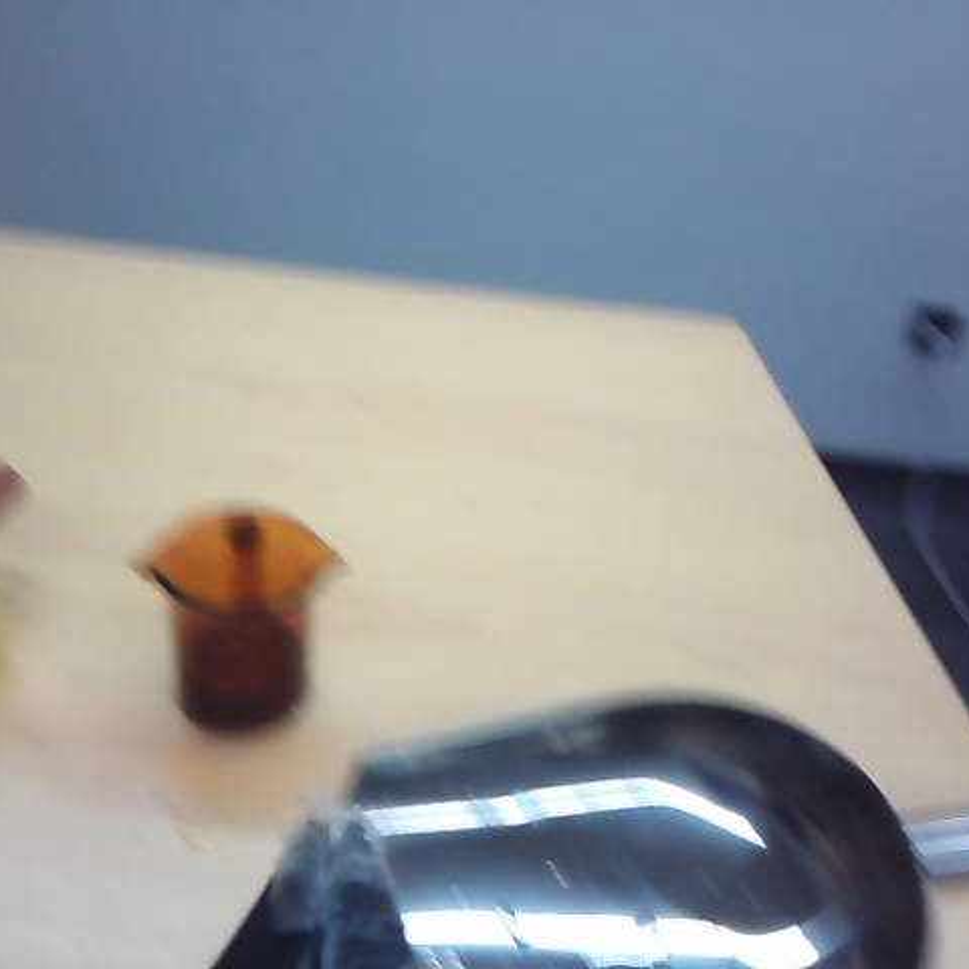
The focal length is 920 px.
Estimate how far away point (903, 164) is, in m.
1.647
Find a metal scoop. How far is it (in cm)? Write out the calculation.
Position in the image: (655, 846)
Edges: (303, 832), (907, 832)
Size in the image = 907 - 303 = 604 px
Real size ≈ 18.0 cm
Distance = focal length * real size / size in the image = 920 * 18.0 / 604 = 27.4 cm
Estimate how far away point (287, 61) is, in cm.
151.0
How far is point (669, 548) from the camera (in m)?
0.457
